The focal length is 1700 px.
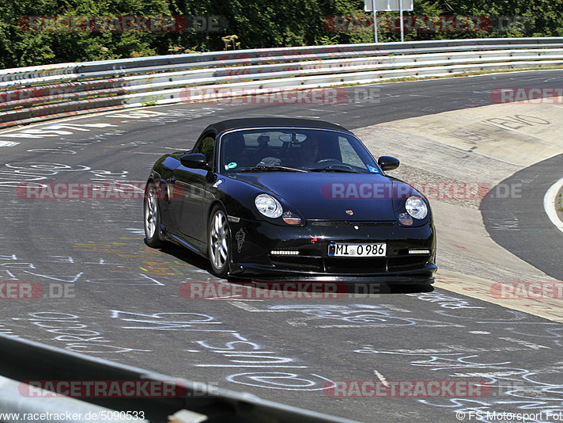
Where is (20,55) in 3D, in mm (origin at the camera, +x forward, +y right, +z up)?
(52625, -8076, 4801)

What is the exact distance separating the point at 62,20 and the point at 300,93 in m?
8.49

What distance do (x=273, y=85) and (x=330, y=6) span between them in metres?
25.5

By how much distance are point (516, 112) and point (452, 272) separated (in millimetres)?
28316

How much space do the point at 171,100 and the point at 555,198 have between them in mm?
19407

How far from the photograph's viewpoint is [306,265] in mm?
14461

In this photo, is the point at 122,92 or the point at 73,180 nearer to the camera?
the point at 73,180

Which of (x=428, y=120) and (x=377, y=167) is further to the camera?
(x=428, y=120)

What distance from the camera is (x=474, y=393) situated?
9.66 m

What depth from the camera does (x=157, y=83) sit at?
156 feet

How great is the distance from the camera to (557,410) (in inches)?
360

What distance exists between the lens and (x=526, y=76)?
62.0 m

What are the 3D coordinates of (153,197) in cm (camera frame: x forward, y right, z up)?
(1925, -144, 16)

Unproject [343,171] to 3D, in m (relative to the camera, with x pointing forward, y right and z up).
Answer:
(16.78, 0.61, 0.39)

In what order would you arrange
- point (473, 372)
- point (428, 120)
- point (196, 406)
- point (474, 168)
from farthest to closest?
1. point (428, 120)
2. point (474, 168)
3. point (473, 372)
4. point (196, 406)

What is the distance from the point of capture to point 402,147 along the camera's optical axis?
36437 millimetres

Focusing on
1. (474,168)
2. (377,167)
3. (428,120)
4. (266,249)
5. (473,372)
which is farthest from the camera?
(428,120)

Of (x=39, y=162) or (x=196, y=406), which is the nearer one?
(x=196, y=406)

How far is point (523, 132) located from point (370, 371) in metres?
32.6

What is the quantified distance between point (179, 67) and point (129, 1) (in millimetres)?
11204

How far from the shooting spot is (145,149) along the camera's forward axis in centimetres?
3434

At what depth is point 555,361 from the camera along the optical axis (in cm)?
1136

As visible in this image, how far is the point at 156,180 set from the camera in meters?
19.2
